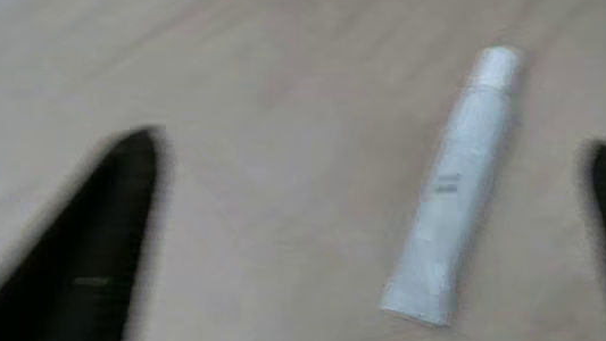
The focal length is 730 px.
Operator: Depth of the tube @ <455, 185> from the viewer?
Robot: around 7.2 in
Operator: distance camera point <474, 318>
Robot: around 7.2 in
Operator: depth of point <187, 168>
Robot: around 8.0 in
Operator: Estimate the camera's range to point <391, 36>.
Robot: around 8.1 in
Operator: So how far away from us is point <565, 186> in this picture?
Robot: around 7.4 in
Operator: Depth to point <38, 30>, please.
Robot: around 8.7 in
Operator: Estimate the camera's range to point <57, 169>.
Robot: around 8.3 in
